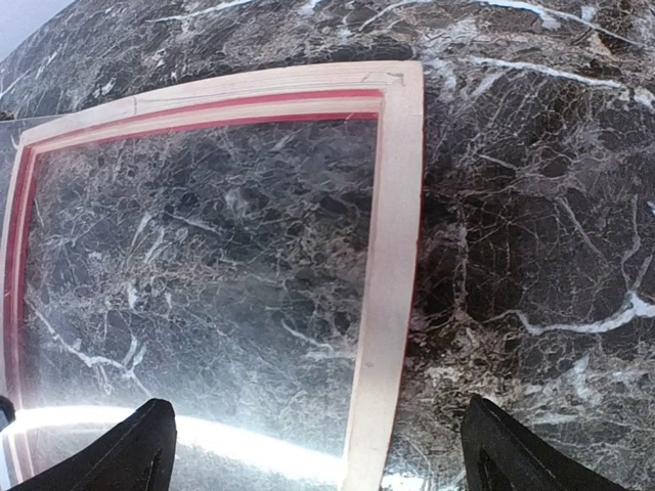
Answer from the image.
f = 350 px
**Measured from the camera, is the spot at <79, 471> farther than the spot at <282, 359>?**
no

**Measured from the camera, is the spot at <275, 382> farther than the spot at <480, 282>?**
yes

**Measured from the camera, is the spot at <576, 76> farther than the spot at <227, 436>?**
no

